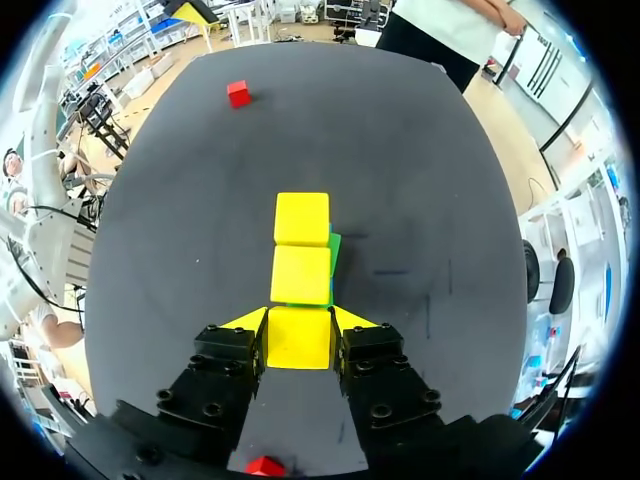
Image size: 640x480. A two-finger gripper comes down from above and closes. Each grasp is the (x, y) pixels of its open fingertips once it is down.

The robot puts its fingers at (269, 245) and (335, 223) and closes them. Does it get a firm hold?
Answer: Yes

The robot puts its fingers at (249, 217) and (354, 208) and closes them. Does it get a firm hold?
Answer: Yes

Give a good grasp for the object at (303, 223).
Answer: [[264, 254], [341, 256]]

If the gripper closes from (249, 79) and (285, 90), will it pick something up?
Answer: No

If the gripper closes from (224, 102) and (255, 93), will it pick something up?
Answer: Yes

